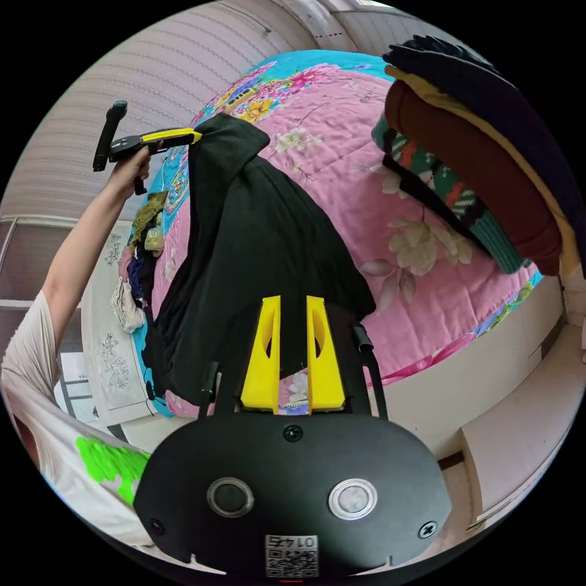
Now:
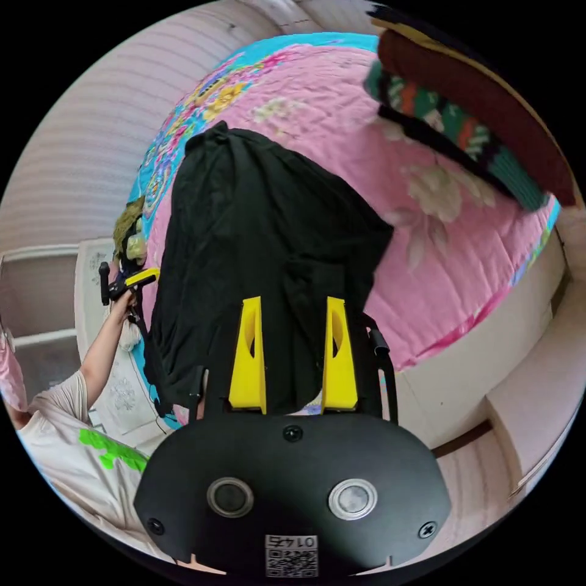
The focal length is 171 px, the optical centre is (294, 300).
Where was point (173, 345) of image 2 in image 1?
[178, 336]
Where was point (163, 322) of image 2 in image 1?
[172, 313]
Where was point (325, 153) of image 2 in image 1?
[328, 198]
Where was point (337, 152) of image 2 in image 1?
[339, 199]
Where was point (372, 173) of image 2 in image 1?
[363, 225]
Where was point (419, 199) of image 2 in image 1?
[397, 253]
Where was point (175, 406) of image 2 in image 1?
[167, 392]
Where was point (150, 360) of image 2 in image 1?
[151, 345]
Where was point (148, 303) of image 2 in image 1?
[159, 293]
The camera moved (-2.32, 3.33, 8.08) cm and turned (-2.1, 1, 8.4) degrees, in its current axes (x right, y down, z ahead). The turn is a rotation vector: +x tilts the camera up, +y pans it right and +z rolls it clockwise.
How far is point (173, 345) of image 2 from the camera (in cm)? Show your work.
Match in image 1: (178, 336)
Lens distortion: too large to triangulate
Estimated depth ≈ 56.7 cm
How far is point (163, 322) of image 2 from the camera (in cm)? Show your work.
Match in image 1: (172, 313)
Lens distortion: too large to triangulate
Estimated depth ≈ 60.2 cm
